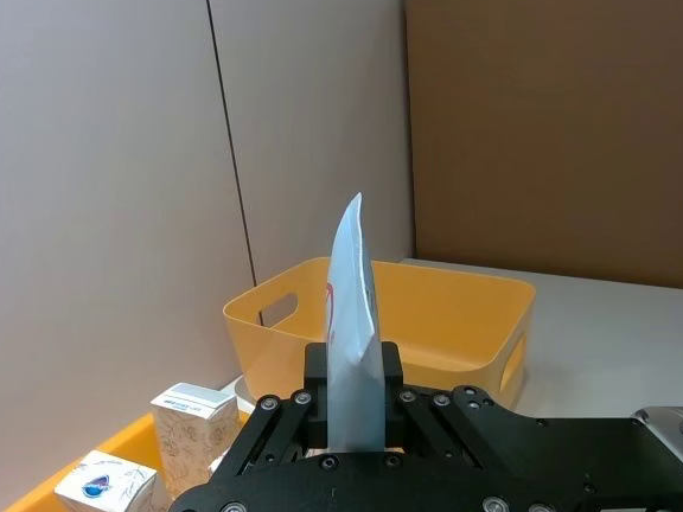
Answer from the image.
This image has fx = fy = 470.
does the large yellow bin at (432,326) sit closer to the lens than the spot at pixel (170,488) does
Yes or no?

no

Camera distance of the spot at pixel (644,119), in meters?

0.696 m or so.

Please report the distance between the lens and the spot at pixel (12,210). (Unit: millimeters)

362 mm from the camera.

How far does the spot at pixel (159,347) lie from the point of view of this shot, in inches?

That's 19.4 in.

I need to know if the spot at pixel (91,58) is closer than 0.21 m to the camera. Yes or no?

no

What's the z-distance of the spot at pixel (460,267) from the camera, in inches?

36.1 in.

